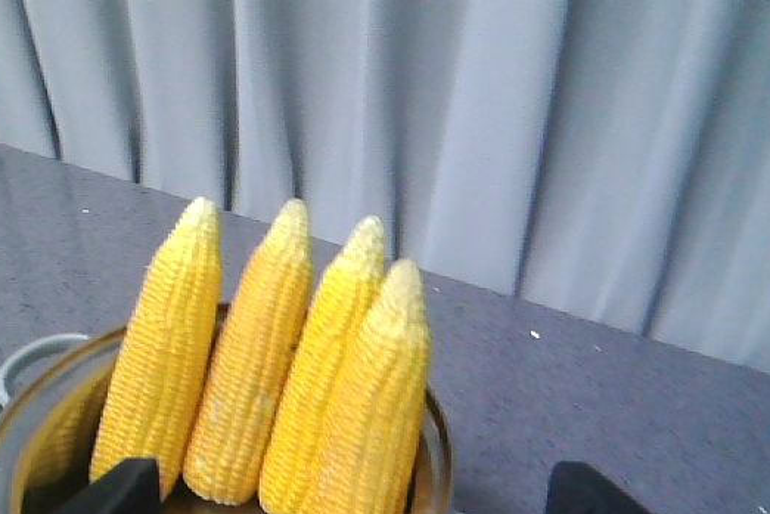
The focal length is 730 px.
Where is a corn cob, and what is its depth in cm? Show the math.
Position in the image: (378, 398)
Endpoints: (324, 424), (418, 441)
Size in pixels = √((418 - 324)² + (441 - 424)²) = 96 px
Real size ≈ 5.0 cm
Distance from the camera = focal length × real size / size in pixels = 730 × 5.0 / 96 = 38.0 cm
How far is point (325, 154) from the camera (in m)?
0.761
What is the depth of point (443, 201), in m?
0.708
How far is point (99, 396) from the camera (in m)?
0.429
